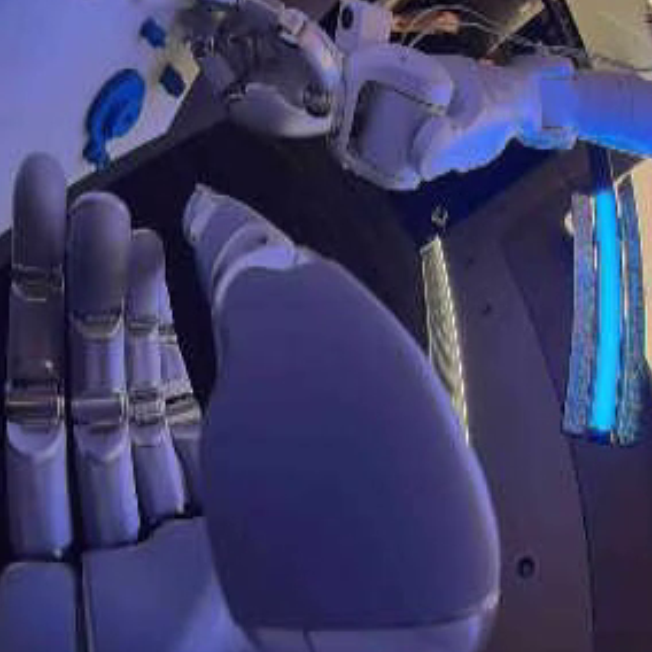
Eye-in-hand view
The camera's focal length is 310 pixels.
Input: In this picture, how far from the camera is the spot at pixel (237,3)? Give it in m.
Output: It's 0.180m away.
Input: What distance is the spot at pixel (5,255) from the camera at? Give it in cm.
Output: Approximately 18.1cm.
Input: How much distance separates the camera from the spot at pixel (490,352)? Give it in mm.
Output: 1908mm from the camera.
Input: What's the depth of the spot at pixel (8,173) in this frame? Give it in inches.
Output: Somewhere near 4.9in.
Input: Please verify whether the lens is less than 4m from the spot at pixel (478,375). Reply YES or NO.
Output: YES.
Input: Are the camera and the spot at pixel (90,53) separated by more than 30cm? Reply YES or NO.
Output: NO.
